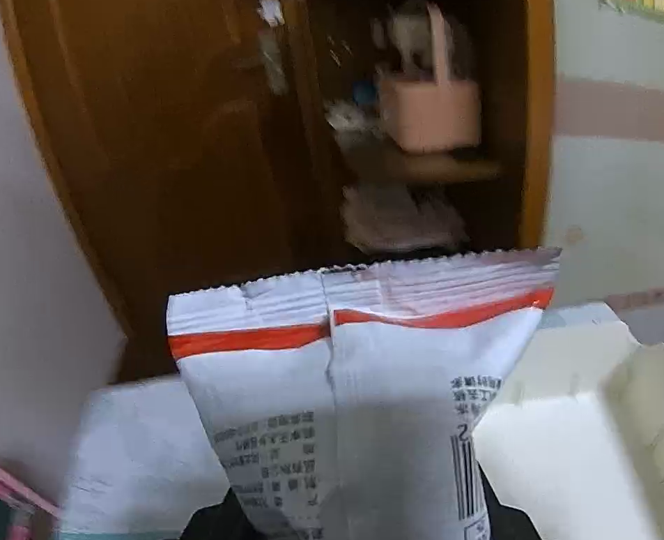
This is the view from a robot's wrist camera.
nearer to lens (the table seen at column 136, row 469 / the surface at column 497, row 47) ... the table seen at column 136, row 469
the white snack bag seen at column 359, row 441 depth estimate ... 0.070 meters
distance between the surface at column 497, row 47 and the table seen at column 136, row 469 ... 0.839 meters
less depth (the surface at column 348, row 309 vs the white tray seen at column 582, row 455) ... the surface at column 348, row 309
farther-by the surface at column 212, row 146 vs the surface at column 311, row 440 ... 1.181 meters
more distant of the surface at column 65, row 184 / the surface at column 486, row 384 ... the surface at column 65, row 184
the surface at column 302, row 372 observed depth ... 0.076 meters
